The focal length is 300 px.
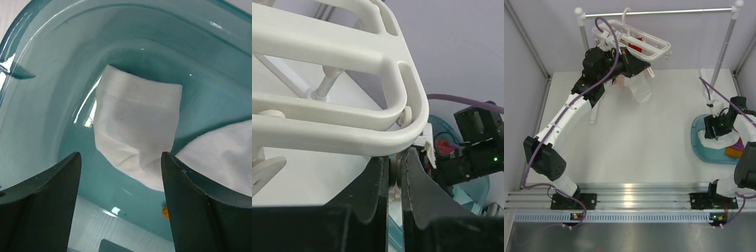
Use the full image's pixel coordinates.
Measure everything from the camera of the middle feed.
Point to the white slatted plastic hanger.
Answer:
(269,26)

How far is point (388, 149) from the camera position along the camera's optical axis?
4.96 inches

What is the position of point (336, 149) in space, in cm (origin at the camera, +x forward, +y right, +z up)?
(12.2, -1.7, -0.9)

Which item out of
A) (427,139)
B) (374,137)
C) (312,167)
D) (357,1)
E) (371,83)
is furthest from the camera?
(371,83)

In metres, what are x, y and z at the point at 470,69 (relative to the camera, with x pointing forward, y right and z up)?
(0.708, 0.227, 0.138)

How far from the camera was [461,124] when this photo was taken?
0.485 metres

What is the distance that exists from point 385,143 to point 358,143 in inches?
0.44

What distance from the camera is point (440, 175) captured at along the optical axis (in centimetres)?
50.6

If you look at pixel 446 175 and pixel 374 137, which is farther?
pixel 446 175

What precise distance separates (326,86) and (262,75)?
0.148 meters

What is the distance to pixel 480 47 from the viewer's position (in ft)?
2.212

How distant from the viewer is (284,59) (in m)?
0.715

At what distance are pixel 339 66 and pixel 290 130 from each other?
0.183 feet

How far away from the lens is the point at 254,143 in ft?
0.368

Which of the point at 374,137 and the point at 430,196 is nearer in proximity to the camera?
the point at 430,196

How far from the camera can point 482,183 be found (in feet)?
2.409

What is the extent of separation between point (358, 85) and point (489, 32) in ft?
1.176

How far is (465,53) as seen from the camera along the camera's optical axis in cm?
69.7
